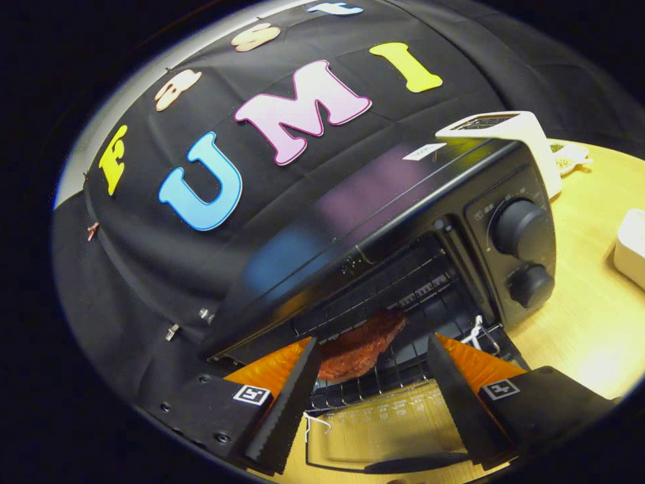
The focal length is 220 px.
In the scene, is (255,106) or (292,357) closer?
(292,357)

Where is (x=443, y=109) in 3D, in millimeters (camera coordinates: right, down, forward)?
(371, -528, 531)

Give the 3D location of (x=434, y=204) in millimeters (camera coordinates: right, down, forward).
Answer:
(47, -19, 84)

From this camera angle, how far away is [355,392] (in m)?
0.179

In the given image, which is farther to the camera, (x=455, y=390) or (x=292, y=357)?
(x=292, y=357)

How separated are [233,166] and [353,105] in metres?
0.429

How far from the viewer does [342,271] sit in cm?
10.2

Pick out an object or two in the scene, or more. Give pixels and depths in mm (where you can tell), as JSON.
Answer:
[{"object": "white toaster", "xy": [524, 134], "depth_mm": 153}, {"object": "wire rack", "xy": [420, 353]}, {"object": "door handle", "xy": [417, 462]}, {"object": "wooden table", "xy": [605, 323]}, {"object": "small plate", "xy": [568, 158]}, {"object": "black toaster oven", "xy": [363, 215]}]

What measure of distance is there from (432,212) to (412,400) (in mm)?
217

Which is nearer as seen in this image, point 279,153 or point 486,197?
point 486,197

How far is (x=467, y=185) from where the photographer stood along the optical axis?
78 mm

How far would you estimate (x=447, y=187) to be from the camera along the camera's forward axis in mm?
82

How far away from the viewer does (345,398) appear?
17.9cm

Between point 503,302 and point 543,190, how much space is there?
94 mm

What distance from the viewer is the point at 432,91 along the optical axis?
50.5 cm

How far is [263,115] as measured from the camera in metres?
0.573

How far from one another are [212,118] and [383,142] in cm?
59.7

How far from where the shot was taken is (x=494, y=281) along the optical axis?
0.101 meters
